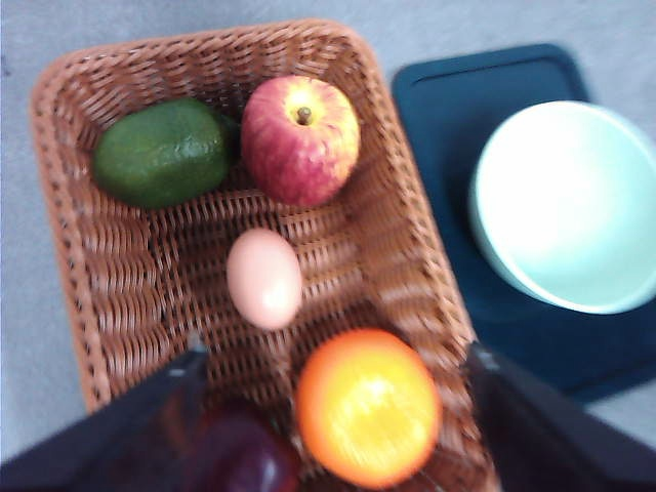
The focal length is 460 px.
Input: Splitting the image with a vertical line between the green avocado and the apple, is the green avocado in the right or left part?
Output: Left.
Input: Would choosing the apple be an error if the request was for whichever of the apple and the green avocado is further right in the image?
Output: No.
Input: To drag a selection box from the center of the apple to the center of the egg seen at (264, 279) in top-origin pixel coordinates, would the y displacement be negative or positive?
Output: Positive.
